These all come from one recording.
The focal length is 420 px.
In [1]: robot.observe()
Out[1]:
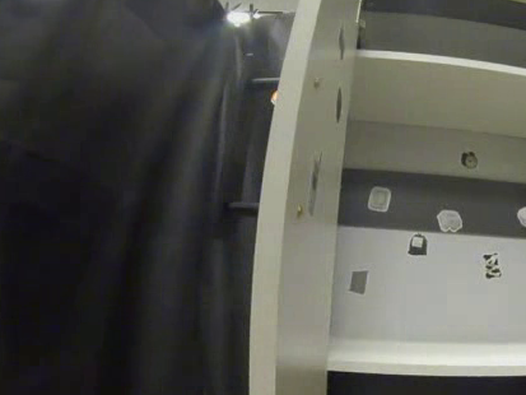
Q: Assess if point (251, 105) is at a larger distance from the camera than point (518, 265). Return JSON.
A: {"answer": true}
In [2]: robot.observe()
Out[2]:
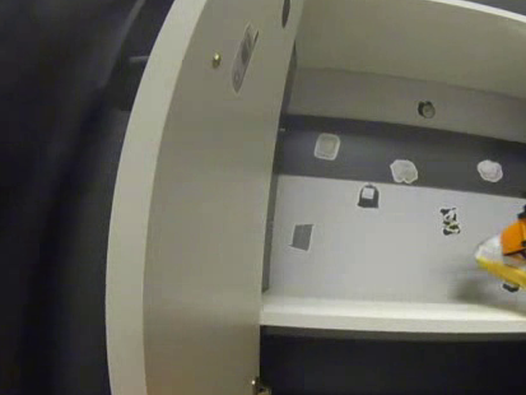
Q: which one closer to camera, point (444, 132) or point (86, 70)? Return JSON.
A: {"answer": "point (444, 132)"}
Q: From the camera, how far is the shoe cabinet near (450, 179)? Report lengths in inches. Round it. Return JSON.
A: {"answer_in": 25}
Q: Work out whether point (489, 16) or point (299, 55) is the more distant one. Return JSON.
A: {"answer": "point (299, 55)"}
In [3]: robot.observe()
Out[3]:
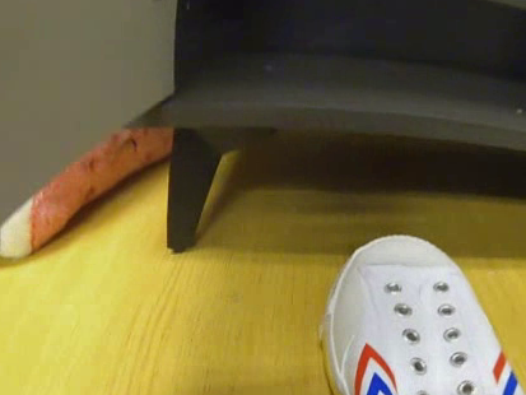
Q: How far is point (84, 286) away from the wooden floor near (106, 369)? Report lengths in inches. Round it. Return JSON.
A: {"answer_in": 3}
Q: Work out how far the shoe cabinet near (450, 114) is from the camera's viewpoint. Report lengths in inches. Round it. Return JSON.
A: {"answer_in": 8}
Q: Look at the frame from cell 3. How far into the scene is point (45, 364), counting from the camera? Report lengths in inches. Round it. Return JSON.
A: {"answer_in": 8}
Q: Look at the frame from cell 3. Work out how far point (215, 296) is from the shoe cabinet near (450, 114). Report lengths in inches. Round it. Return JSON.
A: {"answer_in": 7}
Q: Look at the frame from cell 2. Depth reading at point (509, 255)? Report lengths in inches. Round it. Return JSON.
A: {"answer_in": 15}
